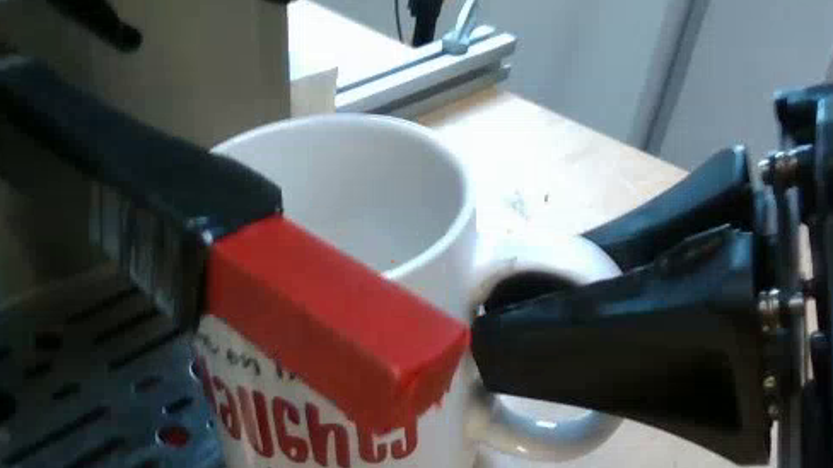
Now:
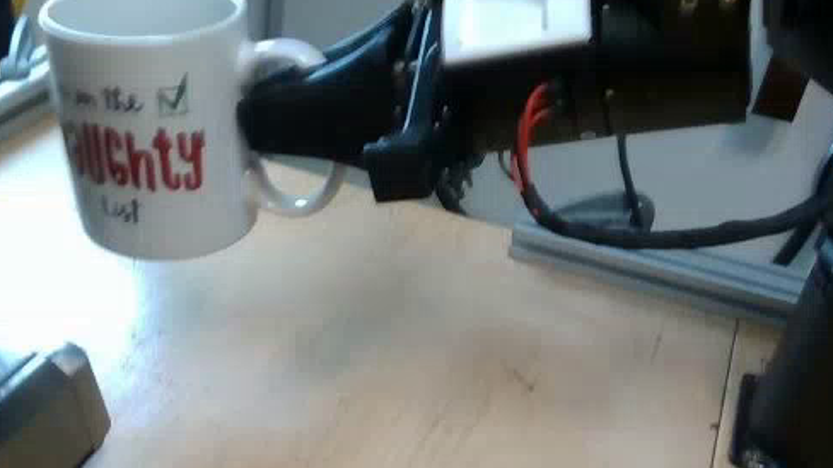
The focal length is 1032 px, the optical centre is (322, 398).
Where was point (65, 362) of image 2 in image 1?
hidden
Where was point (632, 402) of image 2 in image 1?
out of view
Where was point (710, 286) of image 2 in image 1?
out of view
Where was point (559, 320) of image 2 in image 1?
out of view
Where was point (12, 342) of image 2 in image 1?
hidden
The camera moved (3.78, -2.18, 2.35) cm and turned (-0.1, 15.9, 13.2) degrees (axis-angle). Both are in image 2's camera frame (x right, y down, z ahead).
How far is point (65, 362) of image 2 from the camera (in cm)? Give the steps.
Match in image 1: hidden, so can't triangulate
Estimated depth ~ 40.1 cm
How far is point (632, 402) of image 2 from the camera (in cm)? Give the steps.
Match in image 1: out of view, so can't triangulate
Estimated depth ~ 51.2 cm
